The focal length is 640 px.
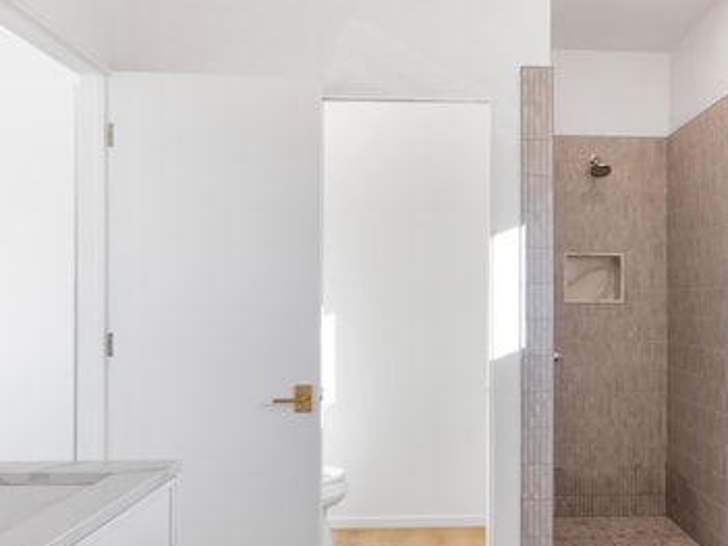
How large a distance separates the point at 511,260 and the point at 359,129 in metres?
1.44

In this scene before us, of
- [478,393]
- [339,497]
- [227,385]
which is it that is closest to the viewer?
[227,385]

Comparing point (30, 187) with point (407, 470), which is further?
point (407, 470)

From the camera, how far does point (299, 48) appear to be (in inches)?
99.5

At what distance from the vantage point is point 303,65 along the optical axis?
2523mm

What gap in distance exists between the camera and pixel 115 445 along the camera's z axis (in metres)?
2.37

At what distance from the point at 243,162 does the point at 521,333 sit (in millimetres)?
1170

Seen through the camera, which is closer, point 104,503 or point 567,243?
point 104,503

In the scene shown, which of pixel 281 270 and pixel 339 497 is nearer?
pixel 281 270

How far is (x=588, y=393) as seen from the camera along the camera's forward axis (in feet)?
10.6

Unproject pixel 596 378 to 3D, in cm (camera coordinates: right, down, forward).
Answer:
(122, 56, 321)

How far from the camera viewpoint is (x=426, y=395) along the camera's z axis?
3.44 meters

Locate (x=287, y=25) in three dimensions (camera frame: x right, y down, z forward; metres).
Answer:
(-0.27, -0.92, 2.53)

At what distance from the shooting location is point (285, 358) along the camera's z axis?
2320mm

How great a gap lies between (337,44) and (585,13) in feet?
4.10

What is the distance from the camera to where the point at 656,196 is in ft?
10.6

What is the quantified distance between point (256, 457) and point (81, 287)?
0.84 meters

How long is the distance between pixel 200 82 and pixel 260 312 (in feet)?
2.71

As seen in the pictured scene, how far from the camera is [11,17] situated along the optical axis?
6.44 feet

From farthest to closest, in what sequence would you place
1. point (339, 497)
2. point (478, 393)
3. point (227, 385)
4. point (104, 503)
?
point (478, 393)
point (339, 497)
point (227, 385)
point (104, 503)

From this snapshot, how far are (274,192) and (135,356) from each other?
744 mm

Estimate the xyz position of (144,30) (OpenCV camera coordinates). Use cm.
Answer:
(-79, -89, 259)

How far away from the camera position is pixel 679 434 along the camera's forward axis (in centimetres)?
301
